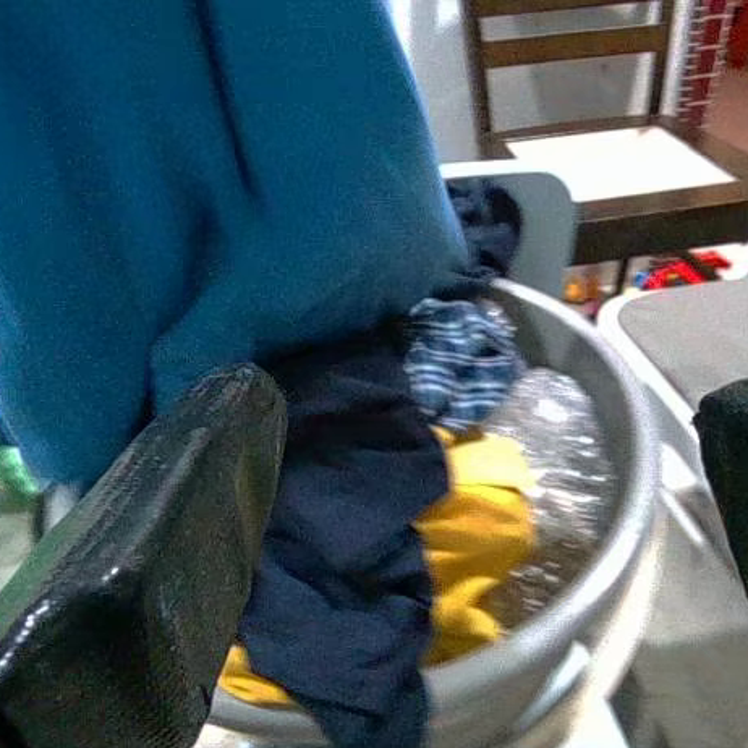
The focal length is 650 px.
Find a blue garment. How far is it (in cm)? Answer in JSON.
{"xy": [335, 624], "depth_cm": 24.7}
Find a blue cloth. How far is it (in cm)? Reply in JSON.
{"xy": [465, 365], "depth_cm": 35.8}
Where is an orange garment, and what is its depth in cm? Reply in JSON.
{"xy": [476, 533], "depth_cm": 29.5}
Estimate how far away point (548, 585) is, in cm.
33.8
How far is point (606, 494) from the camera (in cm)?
37.3
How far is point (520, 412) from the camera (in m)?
0.40
